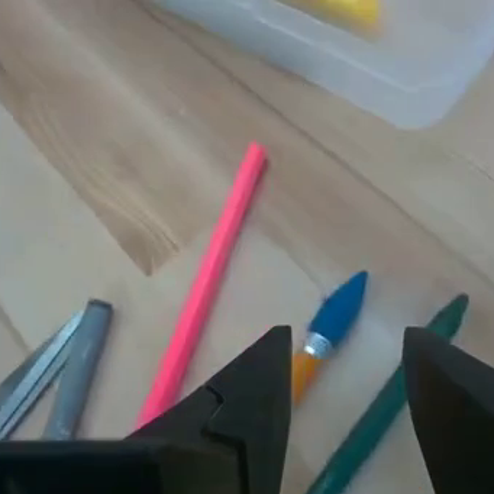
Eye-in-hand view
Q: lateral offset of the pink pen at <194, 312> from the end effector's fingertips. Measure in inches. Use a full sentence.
In the left-right direction, the pink pen at <194, 312> is displaced from the claw by 1.8 inches to the left.
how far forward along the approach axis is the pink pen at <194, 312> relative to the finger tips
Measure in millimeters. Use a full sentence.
Depth-wise, along the approach, the pink pen at <194, 312> lies in front of the fingers by 39 millimeters.
